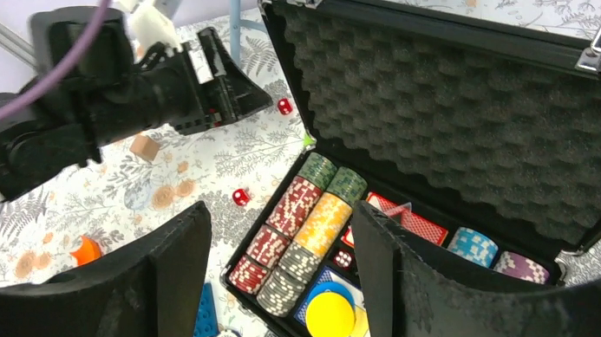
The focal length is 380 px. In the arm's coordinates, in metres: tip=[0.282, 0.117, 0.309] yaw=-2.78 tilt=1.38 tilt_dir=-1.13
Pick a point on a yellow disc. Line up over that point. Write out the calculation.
Yellow disc: at (331, 316)
Where the gripper would land: (389, 304)
Error right in the picture ≈ -0.053 m
Error up in the picture ≈ -0.014 m
Picture right, in the arm's axes = (cos(yaw), sin(yaw)) = (cos(-2.78), sin(-2.78)) = (-0.935, -0.354)
Picture up, in the arm's axes = (-sin(yaw), cos(yaw)) = (0.354, -0.935)
Move = error right × picture right + error up × picture up = -0.053 × (-0.935, -0.354) + (-0.014) × (0.354, -0.935) = (0.045, 0.032) m
Goal = tip + move = (0.282, 0.117) + (0.045, 0.032) = (0.327, 0.149) m
Distance to move = √(0.045² + 0.032²) = 0.055 m
Lined up before moving (within 0.02 m)? 0.055 ≥ 0.02, so no
